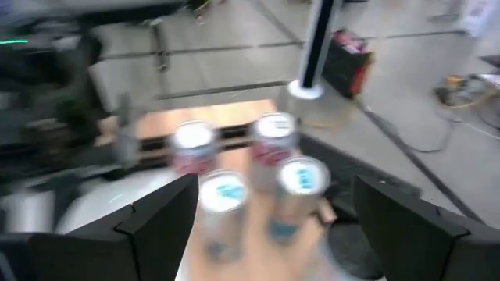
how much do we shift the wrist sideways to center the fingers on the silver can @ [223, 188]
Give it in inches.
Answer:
1.7 in to the left.
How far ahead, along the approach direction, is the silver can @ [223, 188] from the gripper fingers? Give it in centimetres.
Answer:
12.9 cm.
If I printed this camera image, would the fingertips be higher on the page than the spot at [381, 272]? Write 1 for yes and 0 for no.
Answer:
1.
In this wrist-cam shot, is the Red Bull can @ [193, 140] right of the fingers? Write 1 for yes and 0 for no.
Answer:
0
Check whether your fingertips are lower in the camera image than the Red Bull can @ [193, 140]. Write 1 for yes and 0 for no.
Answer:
1.
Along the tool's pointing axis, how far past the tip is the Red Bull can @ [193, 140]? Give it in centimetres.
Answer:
20.6 cm.
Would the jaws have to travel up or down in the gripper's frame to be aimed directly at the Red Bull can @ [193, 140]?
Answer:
Down.
